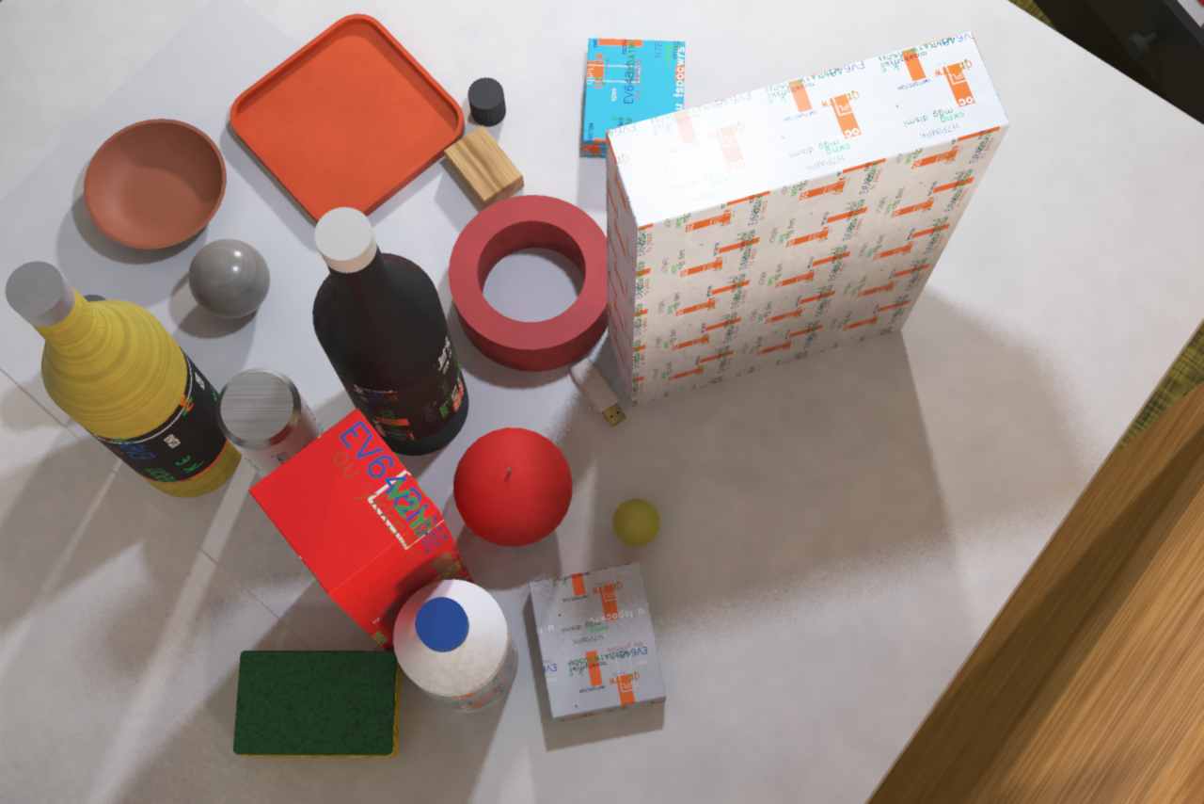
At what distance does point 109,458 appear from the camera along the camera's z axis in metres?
1.065

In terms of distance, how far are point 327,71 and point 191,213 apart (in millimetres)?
151

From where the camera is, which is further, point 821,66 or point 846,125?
point 821,66

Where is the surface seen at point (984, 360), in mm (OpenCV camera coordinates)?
(274, -30, 1082)

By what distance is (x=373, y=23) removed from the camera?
1.153m

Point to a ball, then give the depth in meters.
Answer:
(636,522), 1.015 meters

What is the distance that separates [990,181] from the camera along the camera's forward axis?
1124 millimetres

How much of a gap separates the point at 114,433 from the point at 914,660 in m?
0.538

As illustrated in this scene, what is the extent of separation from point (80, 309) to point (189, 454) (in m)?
0.192

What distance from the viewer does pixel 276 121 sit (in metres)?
1.138

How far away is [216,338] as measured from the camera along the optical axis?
1.090 metres

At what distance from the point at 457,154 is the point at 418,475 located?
0.240 m

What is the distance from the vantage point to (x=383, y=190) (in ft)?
3.648

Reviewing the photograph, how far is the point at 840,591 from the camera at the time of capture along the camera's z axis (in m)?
1.034

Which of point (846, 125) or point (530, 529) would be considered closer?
point (846, 125)

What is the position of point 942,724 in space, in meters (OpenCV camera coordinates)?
(0.341, 0.323, 1.516)

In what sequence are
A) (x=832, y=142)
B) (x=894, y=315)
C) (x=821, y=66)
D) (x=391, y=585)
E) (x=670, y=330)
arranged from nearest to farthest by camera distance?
(x=832, y=142), (x=391, y=585), (x=670, y=330), (x=894, y=315), (x=821, y=66)

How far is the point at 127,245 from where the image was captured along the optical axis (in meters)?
1.089
